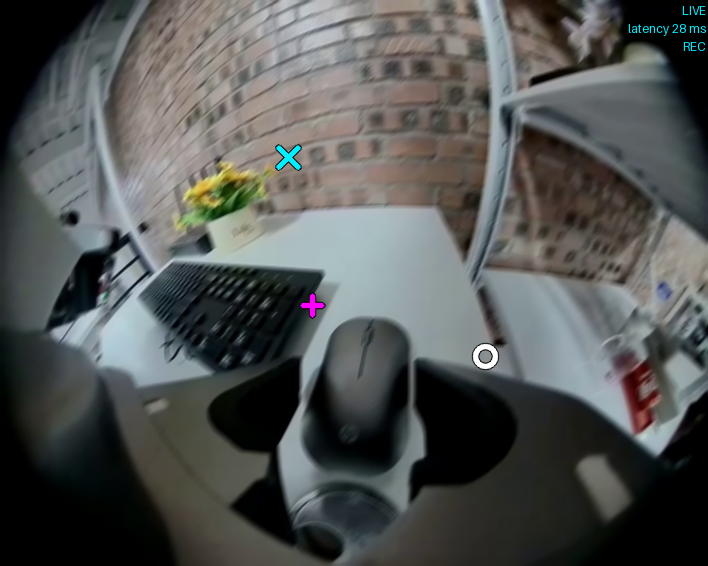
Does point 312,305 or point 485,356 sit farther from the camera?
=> Point 312,305.
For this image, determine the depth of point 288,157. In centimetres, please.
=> Approx. 38.1 cm.
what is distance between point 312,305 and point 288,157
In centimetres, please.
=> Approx. 44.0 cm.
